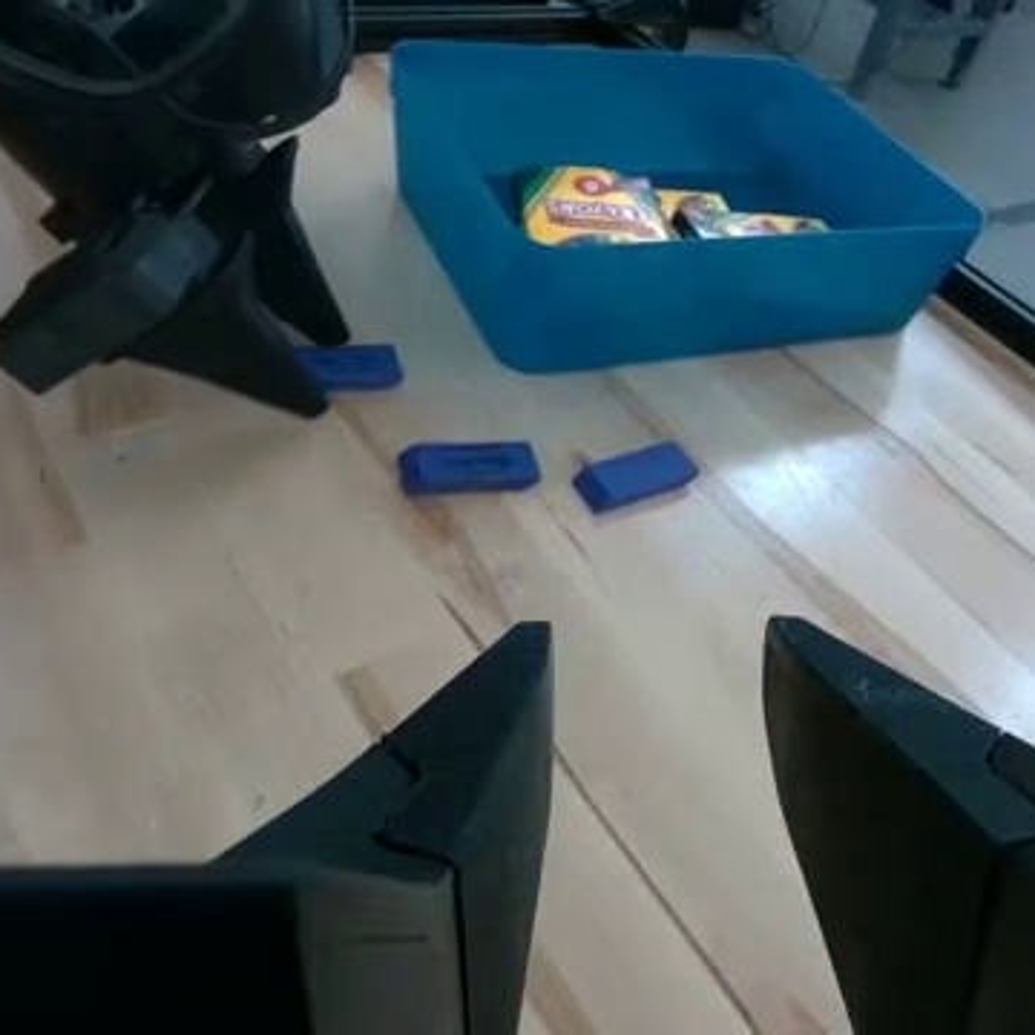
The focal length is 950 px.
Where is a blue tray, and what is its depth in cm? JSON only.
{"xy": [662, 274], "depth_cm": 38.4}
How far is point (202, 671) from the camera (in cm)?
27.3
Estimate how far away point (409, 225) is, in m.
0.47
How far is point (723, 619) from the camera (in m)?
0.33
